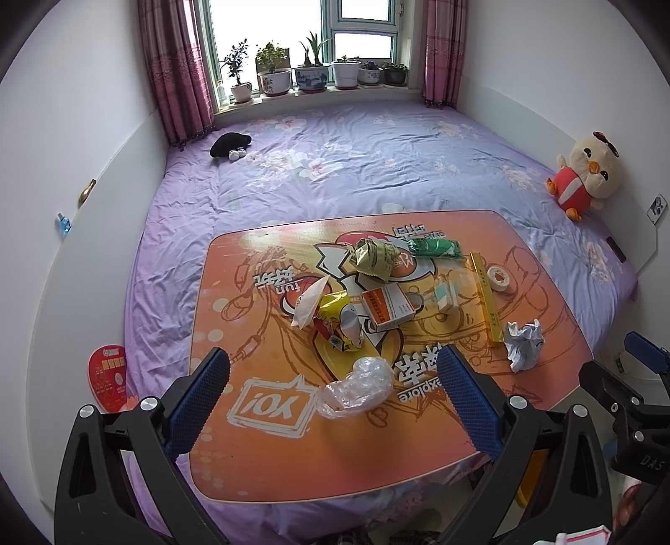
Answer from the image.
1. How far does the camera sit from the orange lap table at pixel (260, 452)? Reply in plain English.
Relative to the camera, the orange lap table at pixel (260, 452) sits at a depth of 19.9 cm.
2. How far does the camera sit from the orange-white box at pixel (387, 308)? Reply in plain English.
Relative to the camera, the orange-white box at pixel (387, 308) sits at a depth of 29.0 cm.
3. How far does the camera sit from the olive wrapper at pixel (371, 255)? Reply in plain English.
Relative to the camera, the olive wrapper at pixel (371, 255) sits at a depth of 30.1 cm.
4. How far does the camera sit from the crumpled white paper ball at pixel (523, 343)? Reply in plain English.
Relative to the camera, the crumpled white paper ball at pixel (523, 343) sits at a depth of 23.9 cm.
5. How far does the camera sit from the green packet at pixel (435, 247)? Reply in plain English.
Relative to the camera, the green packet at pixel (435, 247) sits at a depth of 37.0 cm.
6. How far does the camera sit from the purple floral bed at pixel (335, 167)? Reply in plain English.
Relative to the camera, the purple floral bed at pixel (335, 167) sits at a depth of 103.8 cm.
